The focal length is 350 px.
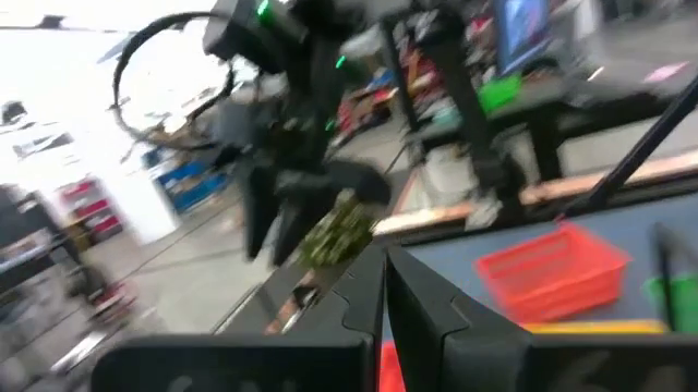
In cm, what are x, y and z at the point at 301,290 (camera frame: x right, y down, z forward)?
(-10.0, 18.1, 70.2)

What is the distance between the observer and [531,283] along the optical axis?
19.65 inches

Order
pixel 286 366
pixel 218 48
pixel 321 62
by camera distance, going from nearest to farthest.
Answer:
pixel 286 366
pixel 218 48
pixel 321 62

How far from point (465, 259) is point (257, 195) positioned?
0.439 metres

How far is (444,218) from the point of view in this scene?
0.791 metres

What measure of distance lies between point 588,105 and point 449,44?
1.866ft

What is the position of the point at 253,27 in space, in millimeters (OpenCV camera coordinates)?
(-75, -132, 269)

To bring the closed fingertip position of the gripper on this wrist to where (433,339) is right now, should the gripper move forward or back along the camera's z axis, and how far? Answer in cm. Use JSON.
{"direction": "back", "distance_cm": 4.7}

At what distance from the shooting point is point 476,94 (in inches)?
22.36

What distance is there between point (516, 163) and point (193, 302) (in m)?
2.970

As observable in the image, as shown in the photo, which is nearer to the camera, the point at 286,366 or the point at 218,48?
the point at 286,366

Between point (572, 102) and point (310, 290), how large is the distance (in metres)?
0.823

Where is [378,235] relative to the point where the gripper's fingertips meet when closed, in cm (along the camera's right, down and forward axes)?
(5.4, 6.9, 73.9)

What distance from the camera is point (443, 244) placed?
708 millimetres

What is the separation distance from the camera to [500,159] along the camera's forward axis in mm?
615

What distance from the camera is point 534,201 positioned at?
69.9cm

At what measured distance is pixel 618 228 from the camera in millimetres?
544

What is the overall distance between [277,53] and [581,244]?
1.514 feet

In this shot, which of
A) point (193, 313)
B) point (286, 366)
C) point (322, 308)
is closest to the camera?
point (286, 366)

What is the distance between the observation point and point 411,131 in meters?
1.100

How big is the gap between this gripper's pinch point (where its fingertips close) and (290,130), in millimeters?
196

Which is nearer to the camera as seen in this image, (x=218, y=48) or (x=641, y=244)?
(x=218, y=48)

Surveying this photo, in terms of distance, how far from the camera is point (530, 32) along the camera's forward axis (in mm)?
965

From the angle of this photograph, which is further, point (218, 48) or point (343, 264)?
point (343, 264)

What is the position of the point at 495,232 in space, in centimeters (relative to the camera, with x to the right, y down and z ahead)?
(27.3, 6.3, 67.0)

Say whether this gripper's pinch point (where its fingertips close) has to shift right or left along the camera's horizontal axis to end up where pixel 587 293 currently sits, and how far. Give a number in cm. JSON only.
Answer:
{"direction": "right", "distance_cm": 27.1}

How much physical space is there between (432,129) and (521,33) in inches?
13.19
